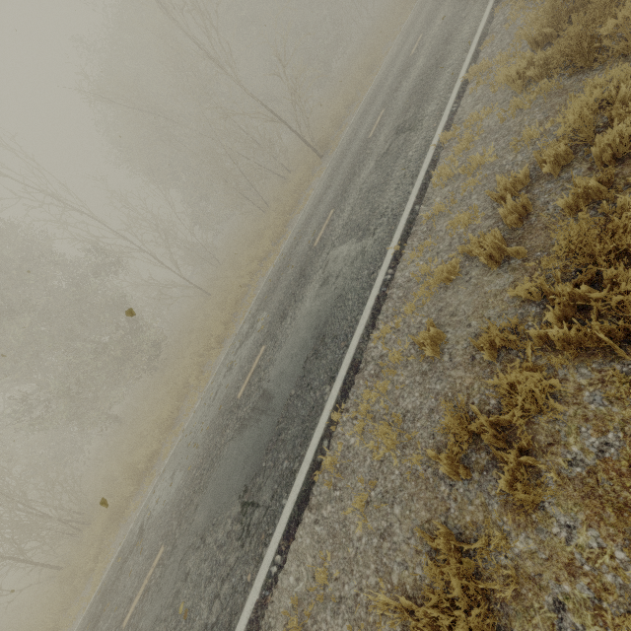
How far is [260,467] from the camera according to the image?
576cm

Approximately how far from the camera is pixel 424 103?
908cm

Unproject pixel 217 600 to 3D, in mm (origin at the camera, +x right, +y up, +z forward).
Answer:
(-1495, -4350, 4809)

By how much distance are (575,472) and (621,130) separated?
378 centimetres

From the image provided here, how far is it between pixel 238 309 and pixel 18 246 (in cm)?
1581

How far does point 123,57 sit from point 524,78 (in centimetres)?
3024

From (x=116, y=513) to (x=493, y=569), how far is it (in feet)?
43.7

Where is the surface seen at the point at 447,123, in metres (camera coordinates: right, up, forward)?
(3.12, 4.55, 7.48)

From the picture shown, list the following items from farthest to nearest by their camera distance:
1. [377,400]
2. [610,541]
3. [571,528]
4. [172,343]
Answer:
1. [172,343]
2. [377,400]
3. [571,528]
4. [610,541]

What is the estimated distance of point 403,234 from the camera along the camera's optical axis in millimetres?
6379

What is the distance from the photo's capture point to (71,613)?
970 centimetres

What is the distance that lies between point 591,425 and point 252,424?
5.69 meters

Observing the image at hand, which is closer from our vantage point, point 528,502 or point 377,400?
point 528,502

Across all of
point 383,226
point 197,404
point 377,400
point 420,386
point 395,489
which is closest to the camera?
point 395,489

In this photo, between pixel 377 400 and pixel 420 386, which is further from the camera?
pixel 377 400

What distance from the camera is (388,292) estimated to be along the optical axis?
230 inches

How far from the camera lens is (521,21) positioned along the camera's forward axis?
7488 millimetres

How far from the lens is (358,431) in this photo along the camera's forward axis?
4633 millimetres

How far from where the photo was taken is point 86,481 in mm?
19625

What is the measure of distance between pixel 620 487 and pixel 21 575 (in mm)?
32343

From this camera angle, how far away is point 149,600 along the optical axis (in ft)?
20.4

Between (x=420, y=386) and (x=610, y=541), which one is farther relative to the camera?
(x=420, y=386)
